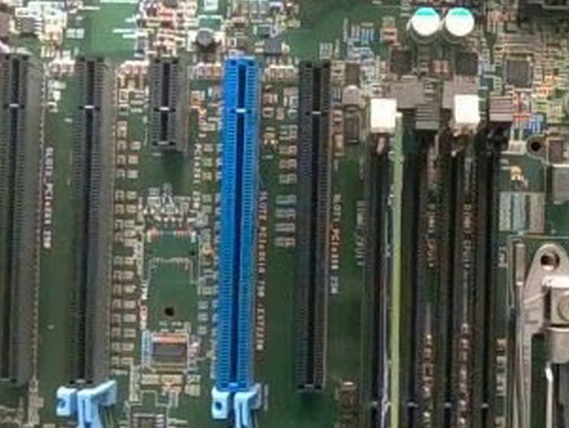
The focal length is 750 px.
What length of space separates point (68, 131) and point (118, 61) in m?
0.024

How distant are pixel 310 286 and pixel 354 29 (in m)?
0.075

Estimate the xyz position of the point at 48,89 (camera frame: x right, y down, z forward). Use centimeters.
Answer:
(-6.7, -3.5, 22.0)

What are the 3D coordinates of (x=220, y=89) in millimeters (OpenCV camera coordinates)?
(-18, -36, 217)

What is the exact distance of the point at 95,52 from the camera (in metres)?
0.220

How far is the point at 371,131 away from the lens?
0.650 ft

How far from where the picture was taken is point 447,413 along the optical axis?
20.7 centimetres

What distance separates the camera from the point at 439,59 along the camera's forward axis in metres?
0.213

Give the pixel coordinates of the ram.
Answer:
[396, 328]

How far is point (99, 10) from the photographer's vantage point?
220 mm

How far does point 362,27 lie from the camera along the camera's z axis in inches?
8.46

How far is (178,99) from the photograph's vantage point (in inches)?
8.29

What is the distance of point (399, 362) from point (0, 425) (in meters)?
0.114

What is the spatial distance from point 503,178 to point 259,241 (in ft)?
0.238

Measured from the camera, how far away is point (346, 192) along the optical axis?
21.4cm
